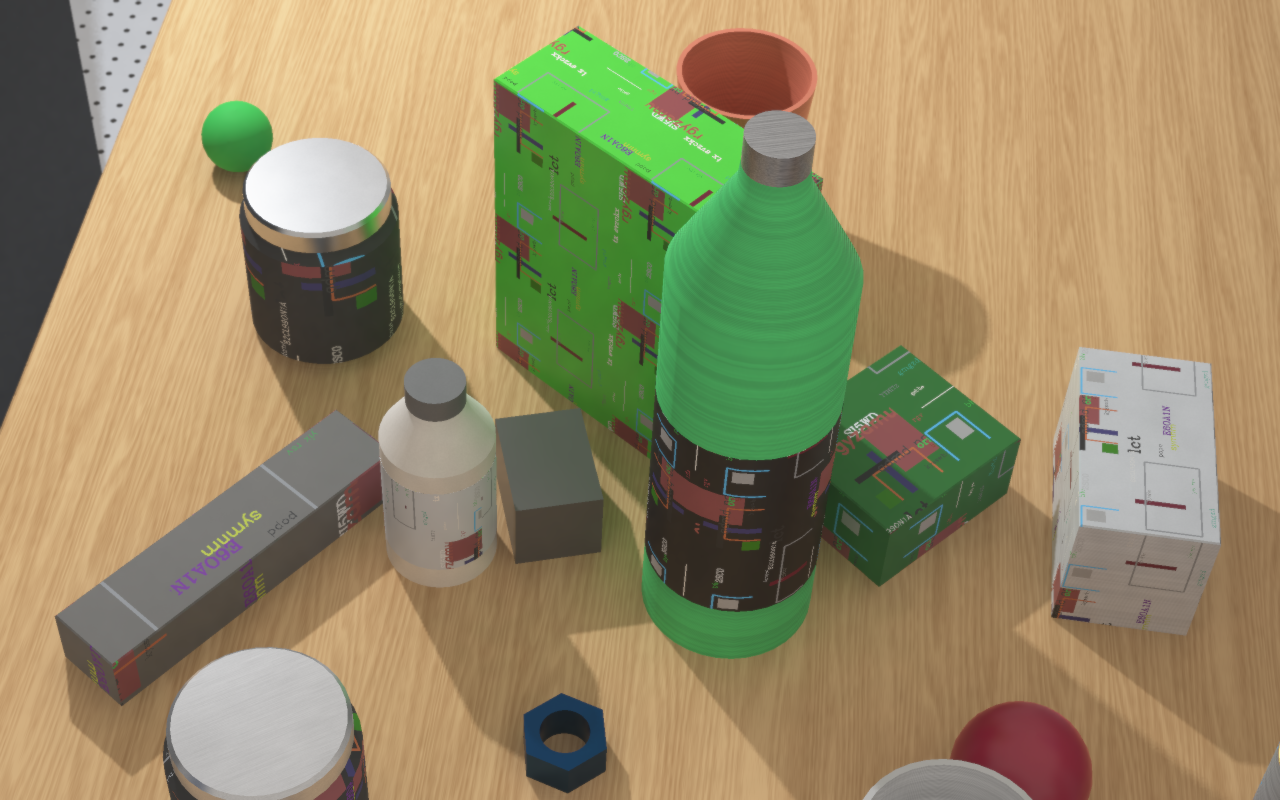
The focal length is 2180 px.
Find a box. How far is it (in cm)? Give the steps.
Location: (910, 465)
Opposite edges: (833, 546), (963, 394)
Apparent size = √((963 − 833)² + (546 − 394)²) = 200 px
Real size ≈ 10.9 cm
Distance = focal length × real size / apparent size = 2180 × 10.9 / 200 = 118.8 cm
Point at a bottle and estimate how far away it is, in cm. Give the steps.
Location: (438, 478)
Opposite edges: (381, 473), (495, 471)
Apparent size = √((495 − 381)² + (473 − 471)²) = 114 px
Real size ≈ 5.6 cm
Distance = focal length × real size / apparent size = 2180 × 5.6 / 114 = 107.1 cm
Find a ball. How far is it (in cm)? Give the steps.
Location: (236, 135)
Opposite edges: (210, 159), (261, 111)
Apparent size = √((261 − 210)² + (159 − 111)²) = 70 px
Real size ≈ 4.2 cm
Distance = focal length × real size / apparent size = 2180 × 4.2 / 70 = 130.8 cm
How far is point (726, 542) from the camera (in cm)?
103.3
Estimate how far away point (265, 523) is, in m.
1.10
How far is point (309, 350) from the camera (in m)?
1.21
